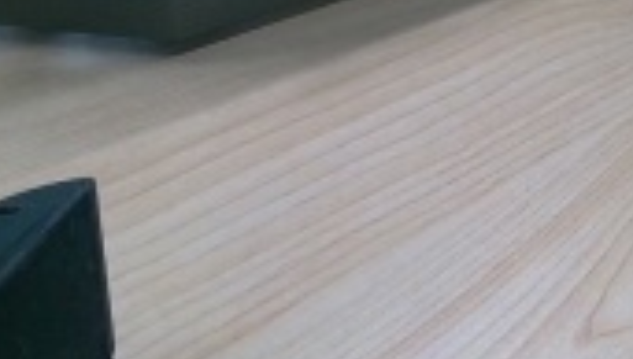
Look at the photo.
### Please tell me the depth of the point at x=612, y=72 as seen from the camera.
The camera is 32 centimetres from the point at x=612, y=72.

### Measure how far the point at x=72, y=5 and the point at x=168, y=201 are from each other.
approx 10 centimetres

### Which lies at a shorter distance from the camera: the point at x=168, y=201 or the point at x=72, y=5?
The closer one is the point at x=168, y=201.

